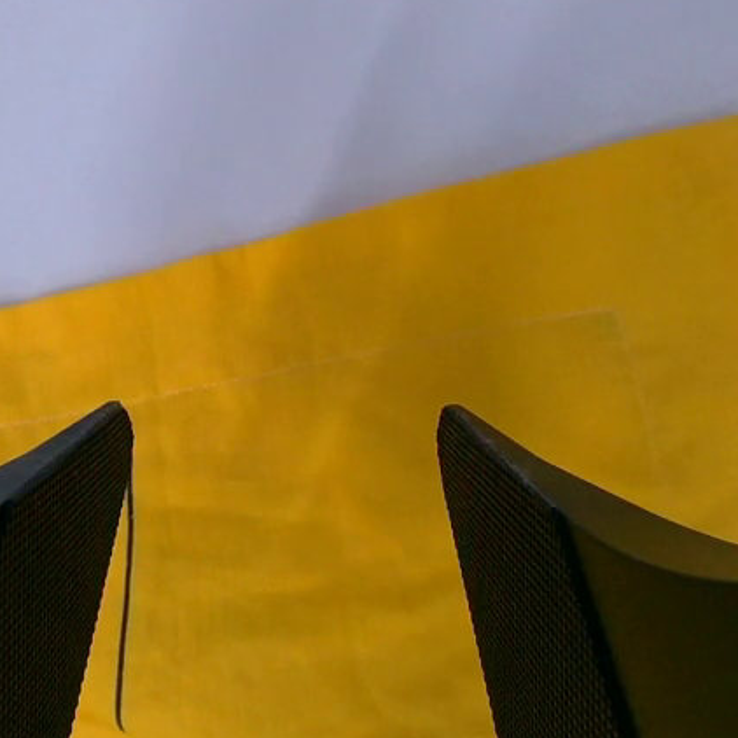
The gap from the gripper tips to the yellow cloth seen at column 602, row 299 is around 4.0 inches.
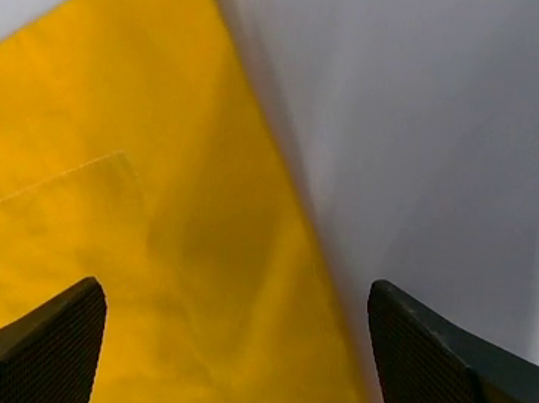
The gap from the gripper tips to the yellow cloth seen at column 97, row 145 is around 2.3 inches.
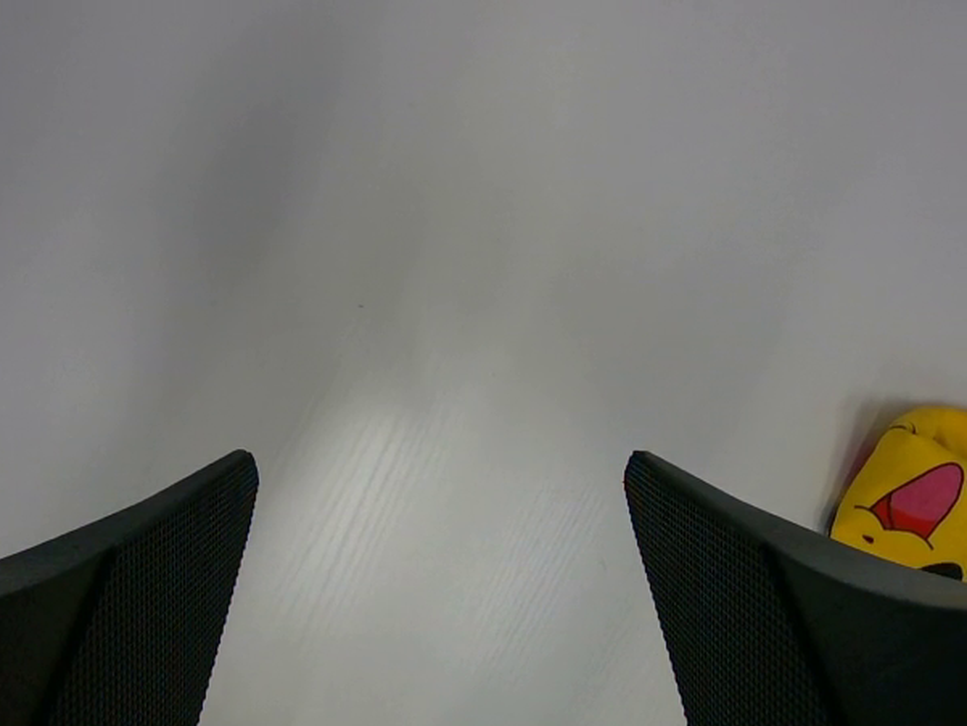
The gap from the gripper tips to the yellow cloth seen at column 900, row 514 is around 14.4 inches.
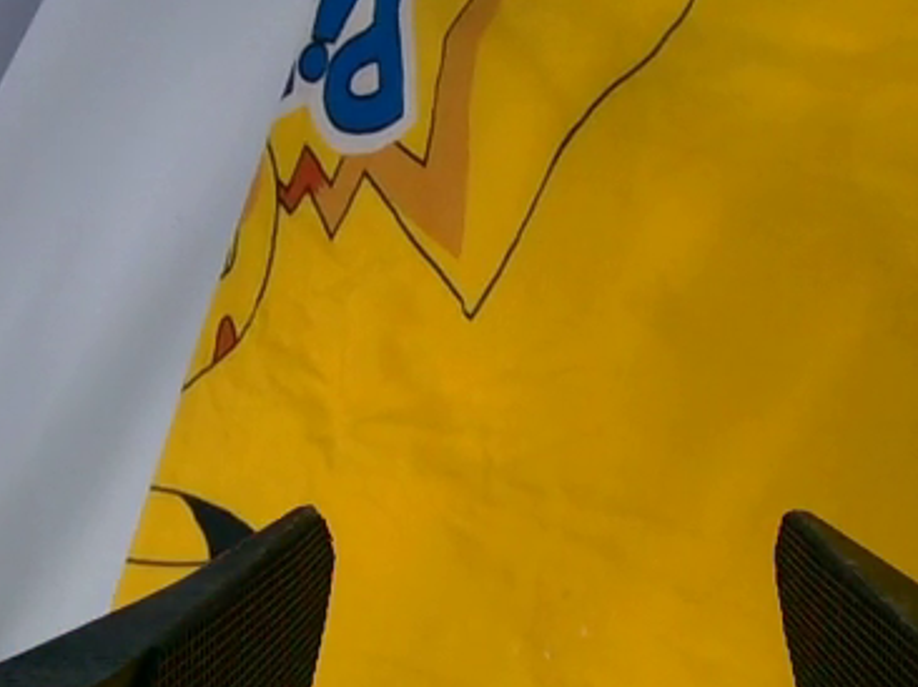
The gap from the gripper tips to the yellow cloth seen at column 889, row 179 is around 6.4 inches.
